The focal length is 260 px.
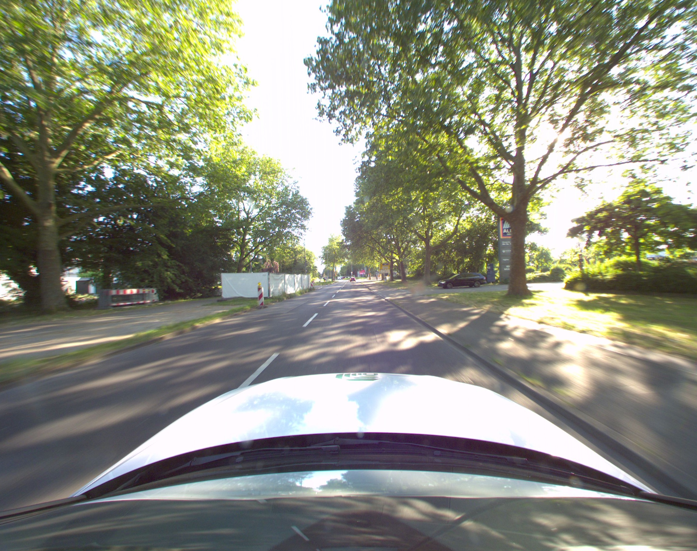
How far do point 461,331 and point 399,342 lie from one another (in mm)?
1970

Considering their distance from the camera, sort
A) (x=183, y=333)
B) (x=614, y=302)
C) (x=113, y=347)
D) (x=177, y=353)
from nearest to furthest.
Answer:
(x=177, y=353), (x=113, y=347), (x=183, y=333), (x=614, y=302)

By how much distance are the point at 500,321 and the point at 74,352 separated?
38.8ft

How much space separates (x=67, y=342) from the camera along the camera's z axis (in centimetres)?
760

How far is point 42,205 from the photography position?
41.5 ft

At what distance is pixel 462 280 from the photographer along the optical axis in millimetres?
25608

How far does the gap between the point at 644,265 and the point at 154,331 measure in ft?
93.3

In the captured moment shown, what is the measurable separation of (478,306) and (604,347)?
7.04 meters

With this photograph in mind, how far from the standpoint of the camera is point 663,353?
14.8ft

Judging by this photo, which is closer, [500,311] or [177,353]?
[177,353]

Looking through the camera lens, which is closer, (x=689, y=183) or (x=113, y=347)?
(x=113, y=347)

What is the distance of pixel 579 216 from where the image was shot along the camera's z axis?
61.7 feet

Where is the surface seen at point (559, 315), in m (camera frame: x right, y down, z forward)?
(6.59, 1.32, 8.32)

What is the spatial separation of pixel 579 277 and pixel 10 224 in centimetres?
3584

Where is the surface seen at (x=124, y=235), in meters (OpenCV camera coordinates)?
(-16.47, -2.73, 18.75)

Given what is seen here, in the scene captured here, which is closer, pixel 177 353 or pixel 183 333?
pixel 177 353

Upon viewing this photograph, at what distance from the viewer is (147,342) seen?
289 inches

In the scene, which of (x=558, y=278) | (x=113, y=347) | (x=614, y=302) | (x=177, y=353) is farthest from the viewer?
(x=558, y=278)

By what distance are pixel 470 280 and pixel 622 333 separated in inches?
802

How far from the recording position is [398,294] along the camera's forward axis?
22.6m

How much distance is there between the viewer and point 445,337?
6.77 metres

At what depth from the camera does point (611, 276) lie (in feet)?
53.3

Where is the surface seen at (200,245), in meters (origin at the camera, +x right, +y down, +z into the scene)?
(-13.31, -2.46, 22.65)
